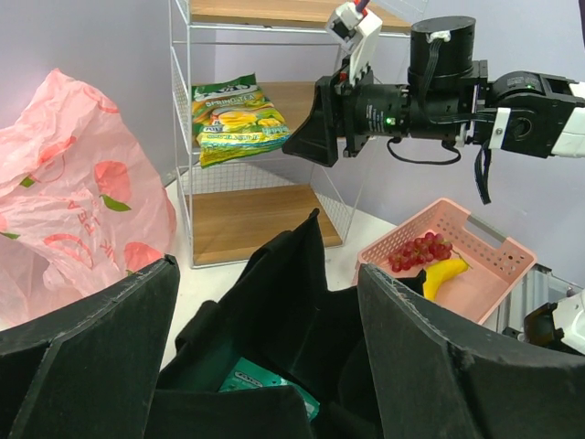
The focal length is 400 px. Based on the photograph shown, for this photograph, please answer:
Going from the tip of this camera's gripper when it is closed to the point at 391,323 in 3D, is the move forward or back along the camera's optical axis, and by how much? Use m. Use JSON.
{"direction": "back", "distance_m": 0.045}

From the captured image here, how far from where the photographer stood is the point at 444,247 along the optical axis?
2.548 ft

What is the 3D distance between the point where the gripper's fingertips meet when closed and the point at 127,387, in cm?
6.3

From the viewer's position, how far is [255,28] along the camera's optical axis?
18.20 inches

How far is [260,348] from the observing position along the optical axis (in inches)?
20.95

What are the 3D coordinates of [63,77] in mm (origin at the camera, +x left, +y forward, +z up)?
(317, 535, 197)

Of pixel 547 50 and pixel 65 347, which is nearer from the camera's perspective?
pixel 65 347

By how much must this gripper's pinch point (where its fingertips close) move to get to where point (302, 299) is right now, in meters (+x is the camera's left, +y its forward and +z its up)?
(-0.020, 0.284, -0.069)

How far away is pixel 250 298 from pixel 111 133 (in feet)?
1.09

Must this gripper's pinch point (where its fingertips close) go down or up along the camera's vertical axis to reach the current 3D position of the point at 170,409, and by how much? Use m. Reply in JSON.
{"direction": "down", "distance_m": 0.107}

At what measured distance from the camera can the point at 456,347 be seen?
73 mm

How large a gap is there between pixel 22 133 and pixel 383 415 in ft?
1.71

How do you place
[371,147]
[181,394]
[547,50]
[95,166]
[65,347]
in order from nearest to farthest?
1. [65,347]
2. [181,394]
3. [95,166]
4. [547,50]
5. [371,147]

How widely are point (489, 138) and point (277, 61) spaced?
22.10 inches

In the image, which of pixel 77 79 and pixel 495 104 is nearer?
pixel 495 104

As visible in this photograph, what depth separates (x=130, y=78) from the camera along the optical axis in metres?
0.68

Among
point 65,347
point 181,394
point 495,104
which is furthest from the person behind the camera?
point 495,104

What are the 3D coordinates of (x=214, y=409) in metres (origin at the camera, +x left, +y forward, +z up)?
(0.054, 0.266, -0.130)

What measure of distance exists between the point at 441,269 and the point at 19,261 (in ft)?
2.15

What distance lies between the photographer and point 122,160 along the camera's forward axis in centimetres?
56.4

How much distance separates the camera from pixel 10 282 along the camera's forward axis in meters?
0.51

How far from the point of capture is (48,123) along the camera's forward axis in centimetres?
47.4

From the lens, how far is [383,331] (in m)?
0.11

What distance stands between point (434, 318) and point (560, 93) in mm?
356

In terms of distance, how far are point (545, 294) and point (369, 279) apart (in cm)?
80.9

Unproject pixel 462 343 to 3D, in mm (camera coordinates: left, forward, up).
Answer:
(-32, 74, -23)

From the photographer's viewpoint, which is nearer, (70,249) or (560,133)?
(560,133)
